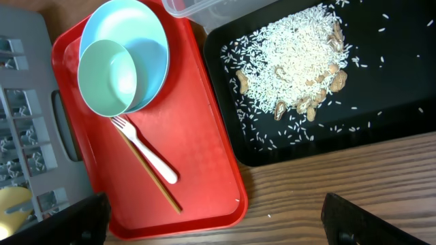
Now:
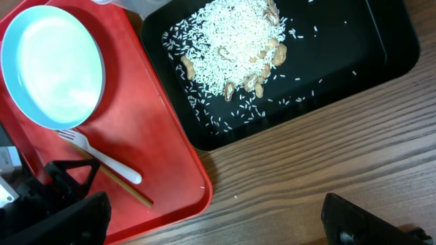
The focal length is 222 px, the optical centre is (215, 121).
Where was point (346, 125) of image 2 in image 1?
[402, 163]
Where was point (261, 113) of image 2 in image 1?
[309, 137]
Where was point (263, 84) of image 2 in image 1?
[316, 108]
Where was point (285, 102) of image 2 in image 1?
[336, 129]
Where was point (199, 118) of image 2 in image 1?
[245, 132]
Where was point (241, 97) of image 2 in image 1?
[291, 118]
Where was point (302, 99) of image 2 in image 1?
[356, 128]
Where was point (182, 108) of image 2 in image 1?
[230, 120]
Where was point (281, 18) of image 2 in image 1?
[345, 44]
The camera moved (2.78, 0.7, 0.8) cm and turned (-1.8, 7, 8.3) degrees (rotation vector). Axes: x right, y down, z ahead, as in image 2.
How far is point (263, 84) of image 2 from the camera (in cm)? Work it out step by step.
Same point in image 1: (316, 108)
Lens distortion: small
With the camera's turn undone = (316, 108) rotated by (1.8, -7, -8.3) degrees = (282, 90)
Disparity in x = 282 − 263 = 19 px
Pixels from centre = 282 − 215 = 67 px
Depth = (focal length × move right − pixels from centre × move ahead) ÷ disparity = (222 × 2.78 − 67 × 0.8) ÷ 19 = (617.16 − 53.6) ÷ 19 = 563.56 ÷ 19 = 29.7 cm
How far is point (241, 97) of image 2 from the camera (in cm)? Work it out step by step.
Same point in image 1: (291, 118)
Lens distortion: small
With the camera's turn undone = (291, 118) rotated by (1.8, -7, -8.3) degrees = (260, 103)
Disparity in x = 260 − 241 = 19 px
Pixels from centre = 260 − 215 = 45 px
Depth = (focal length × move right − pixels from centre × move ahead) ÷ disparity = (222 × 2.78 − 45 × 0.8) ÷ 19 = (617.16 − 36) ÷ 19 = 581.16 ÷ 19 = 30.6 cm
